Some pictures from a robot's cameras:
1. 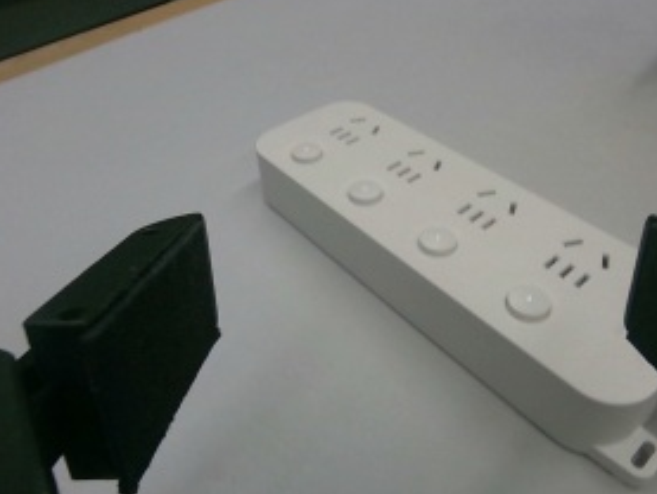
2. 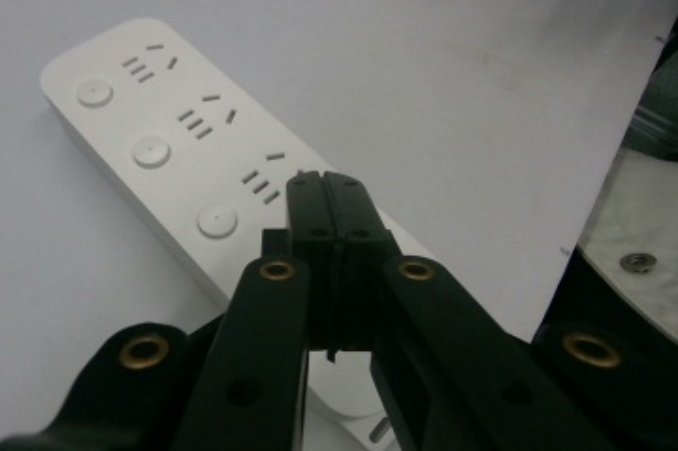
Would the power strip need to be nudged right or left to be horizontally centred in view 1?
Left.
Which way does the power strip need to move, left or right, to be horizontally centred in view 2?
Right.
